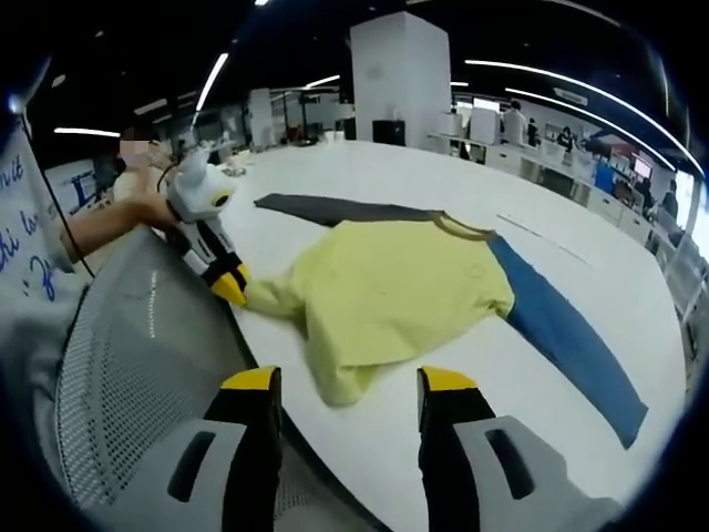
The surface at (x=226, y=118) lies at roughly 441 cm from the camera.
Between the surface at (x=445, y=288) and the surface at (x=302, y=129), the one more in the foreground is the surface at (x=445, y=288).
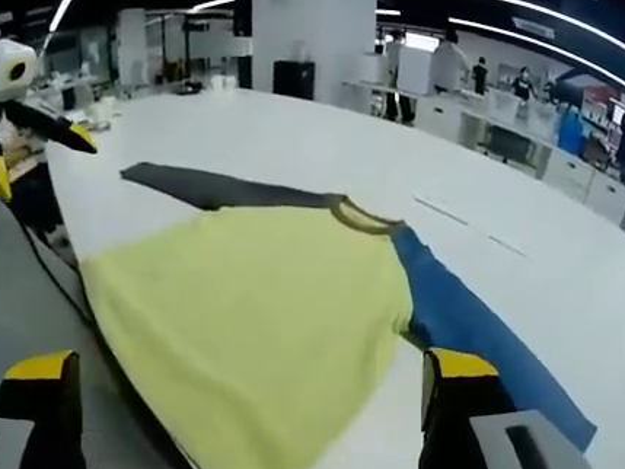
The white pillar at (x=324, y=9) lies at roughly 239 cm from the camera.
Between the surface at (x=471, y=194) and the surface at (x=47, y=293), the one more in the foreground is the surface at (x=47, y=293).
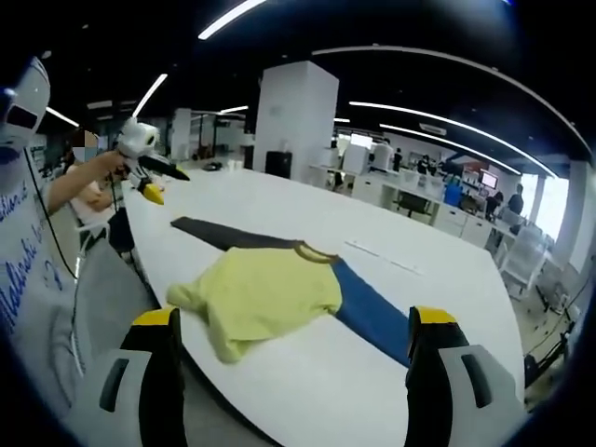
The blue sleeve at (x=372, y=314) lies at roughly 36 cm from the camera.
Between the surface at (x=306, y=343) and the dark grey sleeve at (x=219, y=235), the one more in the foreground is the surface at (x=306, y=343).
